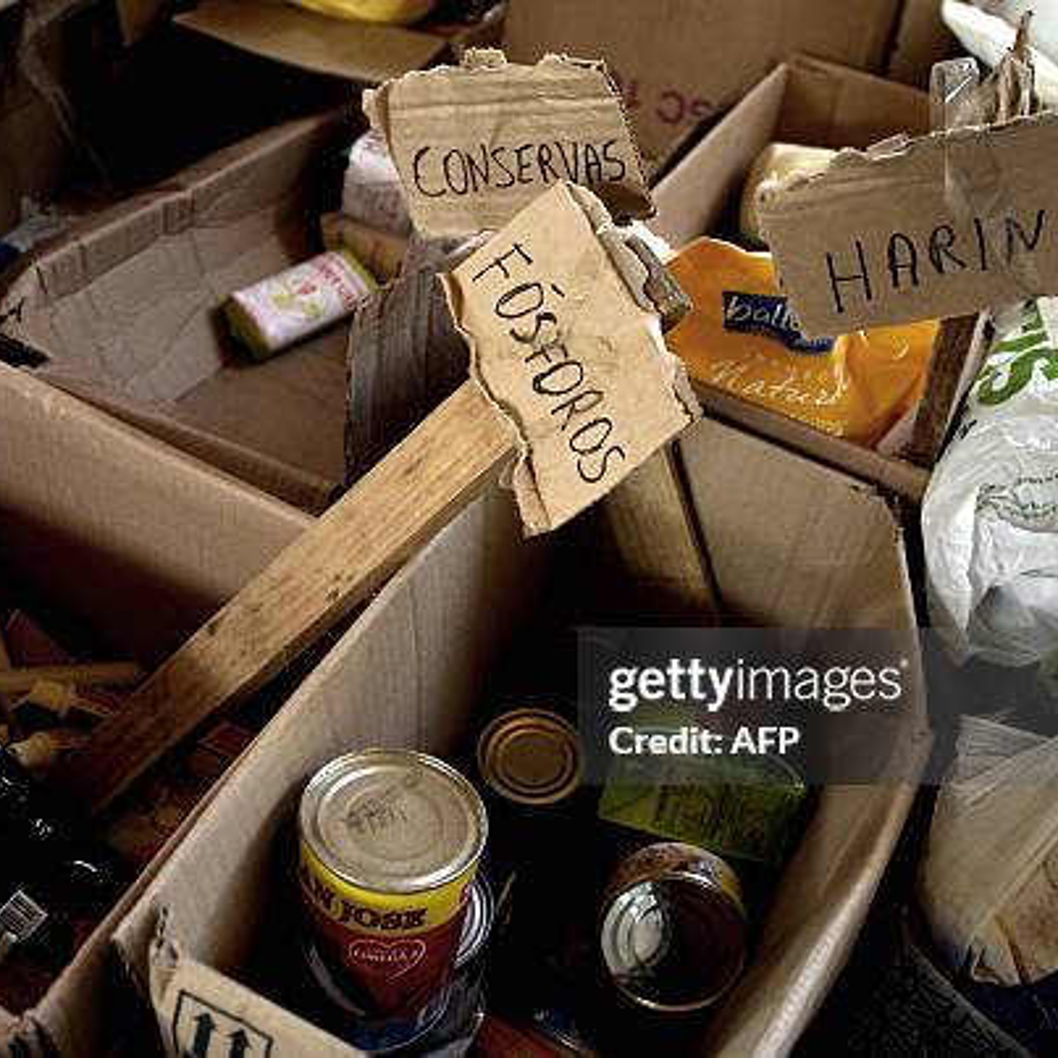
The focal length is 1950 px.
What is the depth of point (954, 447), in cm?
96.5
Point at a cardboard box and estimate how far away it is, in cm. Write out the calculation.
Position in the image: (715, 211)
Edges: (778, 69), (804, 452)
Size in the image = sqrt((804 - 778)^2 + (452 - 69)^2) = 384 px
Real size: about 25.3 cm
Distance from the camera = focal length * real size / size in the image = 1950 * 25.3 / 384 = 128.5 cm
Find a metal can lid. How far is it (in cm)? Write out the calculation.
Position in the image: (392, 820)
Edges: (300, 804), (486, 836)
Size in the image = sqrt((486 - 300)^2 + (836 - 804)^2) = 189 px
Real size: about 8.0 cm
Distance from the camera = focal length * real size / size in the image = 1950 * 8.0 / 189 = 82.5 cm
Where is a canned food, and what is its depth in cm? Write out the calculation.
Position in the image: (673, 928)
Edges: (670, 844), (676, 1012)
Size in the image = sqrt((676 - 670)^2 + (1012 - 844)^2) = 168 px
Real size: about 7.9 cm
Distance from the camera = focal length * real size / size in the image = 1950 * 7.9 / 168 = 91.7 cm
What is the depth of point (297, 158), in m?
1.409
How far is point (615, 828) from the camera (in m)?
0.965
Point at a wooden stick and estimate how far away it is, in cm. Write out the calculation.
Position in the image: (297, 592)
Edges: (72, 796), (497, 413)
Size in the image = sqrt((497 - 72)^2 + (796 - 413)^2) = 572 px
Real size: about 26.6 cm
Distance from the camera = focal length * real size / size in the image = 1950 * 26.6 / 572 = 90.7 cm
